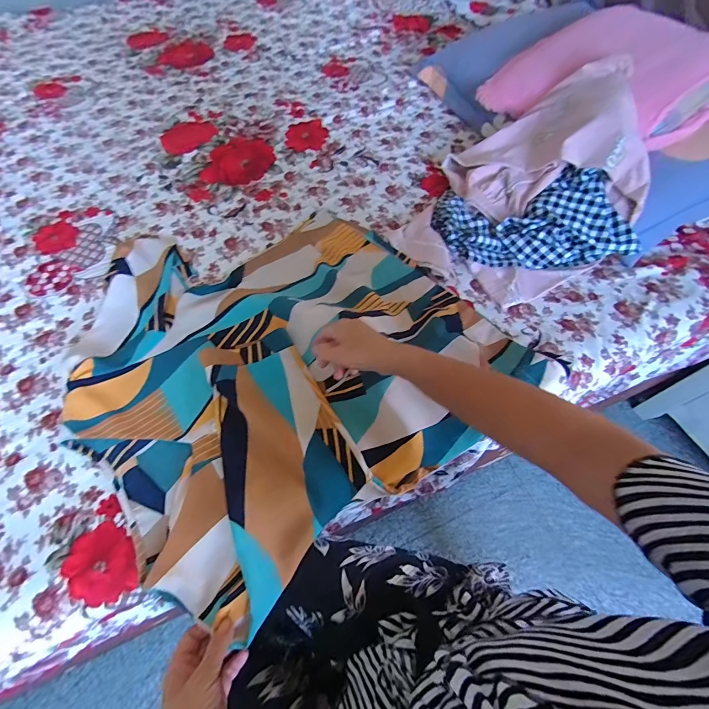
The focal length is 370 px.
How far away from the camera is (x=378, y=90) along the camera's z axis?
959 mm

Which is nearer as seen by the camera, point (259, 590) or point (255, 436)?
point (259, 590)

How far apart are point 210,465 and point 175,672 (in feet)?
0.66

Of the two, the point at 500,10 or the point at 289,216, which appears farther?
the point at 500,10

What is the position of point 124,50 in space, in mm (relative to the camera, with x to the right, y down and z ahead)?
(-691, -916, 1099)

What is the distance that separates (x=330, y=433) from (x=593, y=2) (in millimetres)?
1271

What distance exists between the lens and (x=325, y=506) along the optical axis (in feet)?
1.47

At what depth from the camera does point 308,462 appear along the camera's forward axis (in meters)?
0.46

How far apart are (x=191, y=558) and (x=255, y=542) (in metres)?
0.07

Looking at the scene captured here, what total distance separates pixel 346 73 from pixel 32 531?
1205 mm

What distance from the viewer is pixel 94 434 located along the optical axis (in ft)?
1.54

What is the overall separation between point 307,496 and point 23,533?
329 mm

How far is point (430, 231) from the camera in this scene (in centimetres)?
65.8

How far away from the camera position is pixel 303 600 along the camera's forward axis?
0.45 meters

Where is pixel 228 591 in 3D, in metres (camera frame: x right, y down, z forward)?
(-0.140, 0.264, 0.406)

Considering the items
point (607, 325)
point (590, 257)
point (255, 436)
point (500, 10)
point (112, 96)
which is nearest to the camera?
point (255, 436)

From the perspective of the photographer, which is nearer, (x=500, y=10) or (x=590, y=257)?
(x=590, y=257)

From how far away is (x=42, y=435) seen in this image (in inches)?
19.15

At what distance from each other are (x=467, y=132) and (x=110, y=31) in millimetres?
1198

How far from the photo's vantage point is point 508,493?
92.4 centimetres

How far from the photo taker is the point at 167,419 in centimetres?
49.5

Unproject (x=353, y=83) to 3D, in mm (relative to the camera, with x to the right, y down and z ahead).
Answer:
(-3, -734, 988)

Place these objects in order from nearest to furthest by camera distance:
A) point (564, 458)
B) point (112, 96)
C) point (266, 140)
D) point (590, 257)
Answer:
point (564, 458) < point (590, 257) < point (266, 140) < point (112, 96)
